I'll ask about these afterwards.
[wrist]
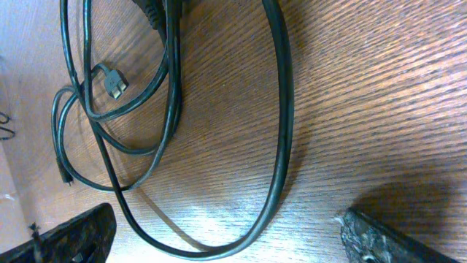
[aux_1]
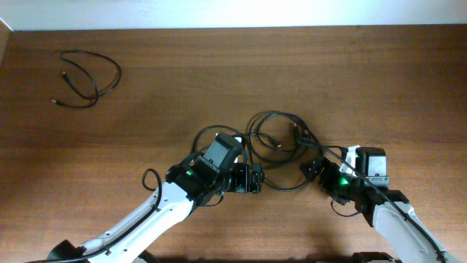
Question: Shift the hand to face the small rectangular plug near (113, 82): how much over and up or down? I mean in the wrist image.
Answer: Left: 0.095 meters / up: 0.028 meters.

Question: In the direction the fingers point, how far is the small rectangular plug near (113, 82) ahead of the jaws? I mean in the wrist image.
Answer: About 0.115 meters.

